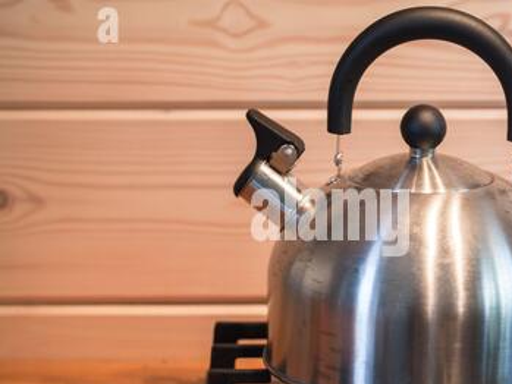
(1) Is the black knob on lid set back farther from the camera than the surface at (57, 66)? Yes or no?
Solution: No.
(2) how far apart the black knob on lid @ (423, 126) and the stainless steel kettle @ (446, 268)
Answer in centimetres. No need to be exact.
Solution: 10
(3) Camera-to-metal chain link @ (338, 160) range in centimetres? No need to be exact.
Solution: 102
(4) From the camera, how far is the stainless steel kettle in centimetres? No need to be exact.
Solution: 96
